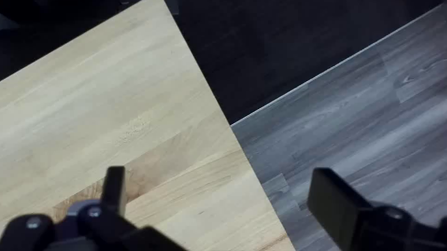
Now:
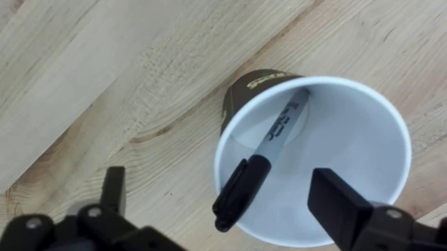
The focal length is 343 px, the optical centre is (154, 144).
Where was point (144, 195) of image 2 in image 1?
out of view
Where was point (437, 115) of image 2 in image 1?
out of view
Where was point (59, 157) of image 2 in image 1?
out of view
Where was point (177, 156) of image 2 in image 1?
out of view
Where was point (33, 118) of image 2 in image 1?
out of view
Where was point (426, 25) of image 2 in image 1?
out of view
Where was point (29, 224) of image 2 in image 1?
on the gripper
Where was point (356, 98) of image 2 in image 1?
out of view
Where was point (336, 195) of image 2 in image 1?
on the gripper
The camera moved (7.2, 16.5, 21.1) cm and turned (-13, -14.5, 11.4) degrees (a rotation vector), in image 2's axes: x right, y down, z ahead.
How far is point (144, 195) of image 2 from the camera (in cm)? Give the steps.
Match in image 1: out of view, so can't triangulate
Estimated depth ≈ 30.0 cm
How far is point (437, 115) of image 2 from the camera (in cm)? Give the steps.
Match in image 1: out of view, so can't triangulate
Estimated depth ≈ 25.1 cm
